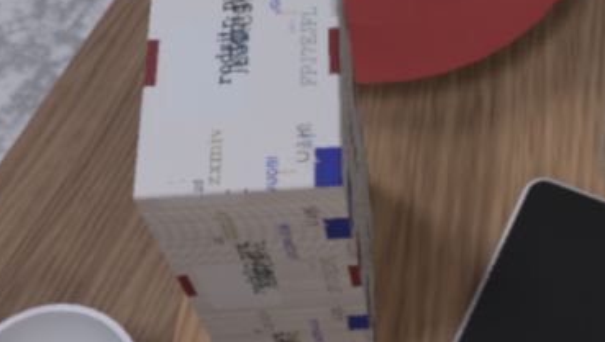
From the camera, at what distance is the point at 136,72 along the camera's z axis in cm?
61.4

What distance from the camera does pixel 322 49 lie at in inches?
15.45

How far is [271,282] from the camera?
0.433 m

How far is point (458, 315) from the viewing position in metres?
0.519
